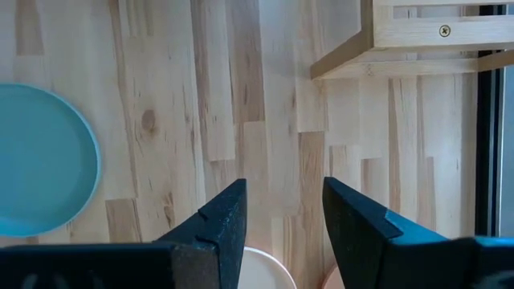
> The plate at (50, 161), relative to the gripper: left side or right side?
Left, judging by the image.
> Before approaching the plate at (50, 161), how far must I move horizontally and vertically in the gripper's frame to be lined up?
The gripper should go 11.1 inches to the left and 3.2 inches down.
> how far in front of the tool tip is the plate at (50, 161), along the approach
8.1 inches more.
